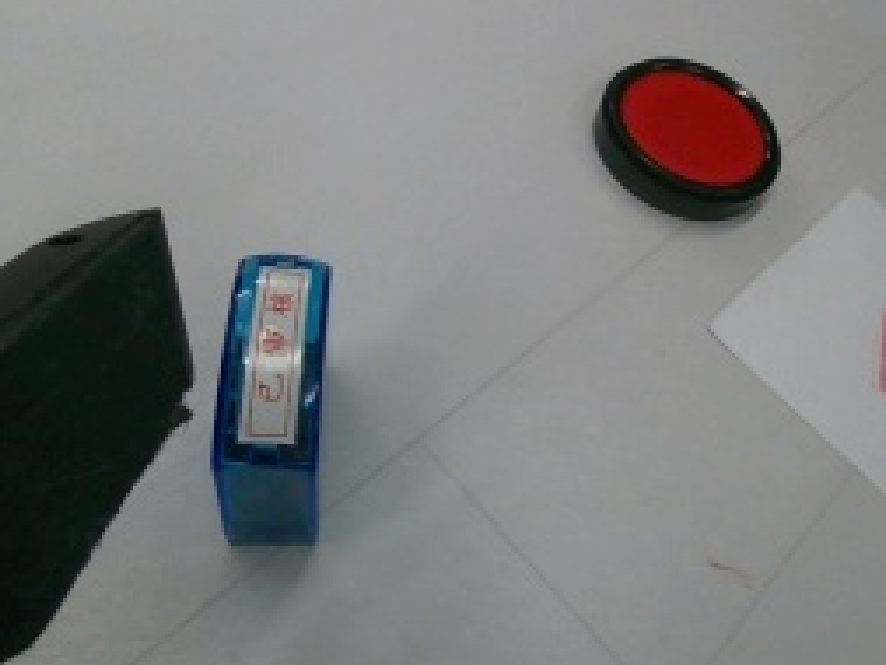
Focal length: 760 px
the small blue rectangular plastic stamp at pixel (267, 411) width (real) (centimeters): 1.8
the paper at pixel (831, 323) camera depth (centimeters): 25.7
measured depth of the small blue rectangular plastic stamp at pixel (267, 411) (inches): 5.5
